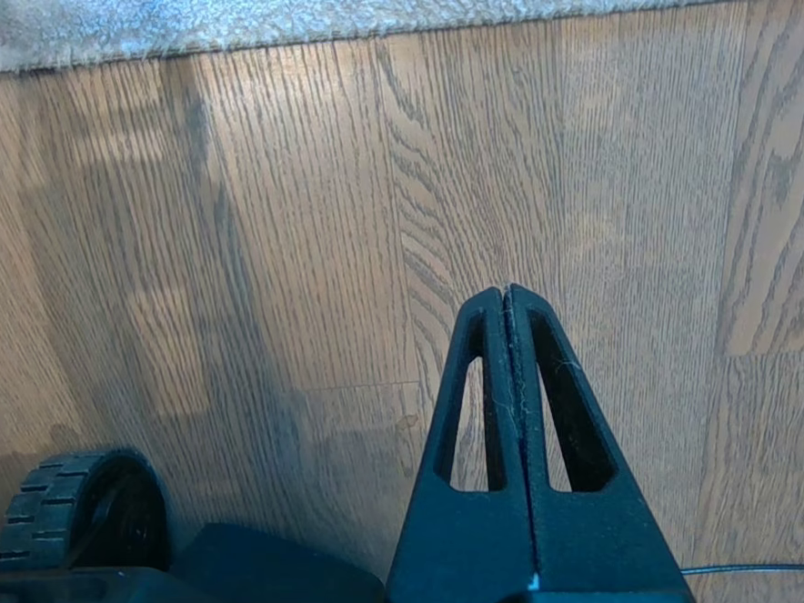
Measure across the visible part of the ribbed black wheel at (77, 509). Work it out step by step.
Real size: about 12.3 cm
Edges: (6, 511), (164, 508)
Size in pixels = sqrt((164 - 6)^2 + (511 - 508)^2) = 158 px
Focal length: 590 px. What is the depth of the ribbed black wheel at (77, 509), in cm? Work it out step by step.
Distance = focal length * real size / size in pixels = 590 * 12.3 / 158 = 45.9 cm
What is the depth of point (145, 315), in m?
0.480
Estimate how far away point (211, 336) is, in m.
0.487
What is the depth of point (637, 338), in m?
0.479
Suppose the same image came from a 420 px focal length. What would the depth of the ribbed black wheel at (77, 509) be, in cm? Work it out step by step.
Distance = focal length * real size / size in pixels = 420 * 12.3 / 158 = 32.7 cm
